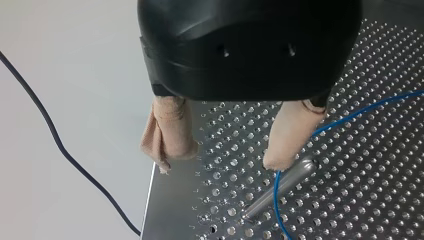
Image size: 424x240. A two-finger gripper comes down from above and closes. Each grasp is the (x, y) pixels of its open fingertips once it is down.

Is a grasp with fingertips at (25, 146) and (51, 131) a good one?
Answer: No

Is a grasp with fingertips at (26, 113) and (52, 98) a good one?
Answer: Yes

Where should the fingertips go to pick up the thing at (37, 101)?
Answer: [[23, 106], [48, 93]]

